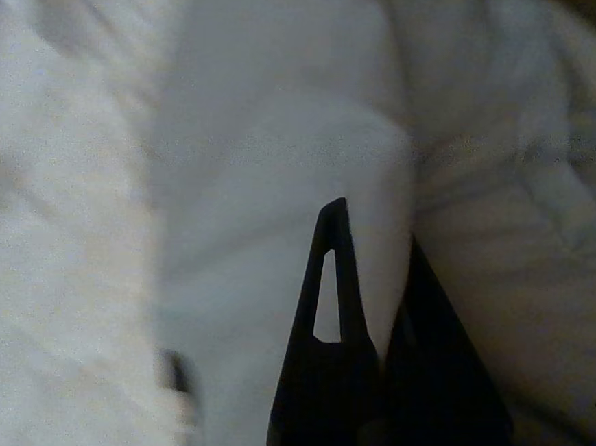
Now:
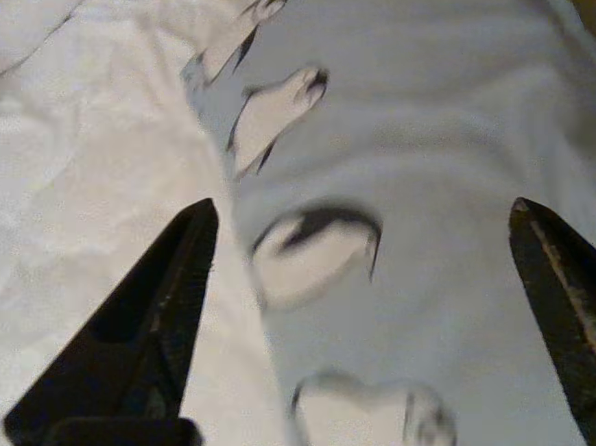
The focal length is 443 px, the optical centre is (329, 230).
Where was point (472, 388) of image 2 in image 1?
out of view
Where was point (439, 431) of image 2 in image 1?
out of view
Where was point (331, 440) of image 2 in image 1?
out of view
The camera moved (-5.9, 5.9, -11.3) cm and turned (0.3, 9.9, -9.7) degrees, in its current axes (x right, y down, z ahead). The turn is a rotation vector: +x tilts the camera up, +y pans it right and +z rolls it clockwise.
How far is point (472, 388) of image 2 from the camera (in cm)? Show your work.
Match in image 1: out of view, so can't triangulate
Estimated depth ≈ 23.0 cm
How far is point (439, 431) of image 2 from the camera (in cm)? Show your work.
Match in image 1: out of view, so can't triangulate
Estimated depth ≈ 23.6 cm
